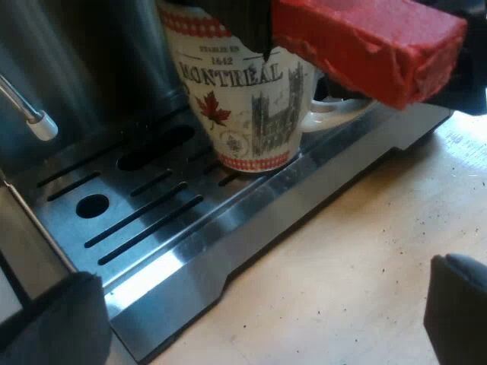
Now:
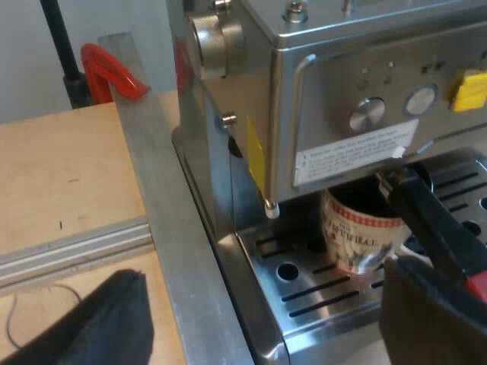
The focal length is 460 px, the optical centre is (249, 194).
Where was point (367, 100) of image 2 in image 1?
out of view
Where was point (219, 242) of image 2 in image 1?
out of view
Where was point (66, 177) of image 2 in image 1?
out of view
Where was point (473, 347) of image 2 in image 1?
on the gripper
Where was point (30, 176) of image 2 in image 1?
out of view
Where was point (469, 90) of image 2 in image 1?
out of view
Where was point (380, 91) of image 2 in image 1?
out of view
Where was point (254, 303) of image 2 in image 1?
[42, 265]
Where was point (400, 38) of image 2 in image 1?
out of view
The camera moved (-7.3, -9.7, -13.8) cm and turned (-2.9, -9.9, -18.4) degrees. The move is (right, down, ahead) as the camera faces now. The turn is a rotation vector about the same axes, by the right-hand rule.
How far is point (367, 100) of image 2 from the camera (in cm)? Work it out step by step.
In image 1: out of view, so can't triangulate
Depth by eye ≈ 21.3 cm
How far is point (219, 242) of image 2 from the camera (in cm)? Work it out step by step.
In image 1: out of view, so can't triangulate
Depth by eye ≈ 43.8 cm
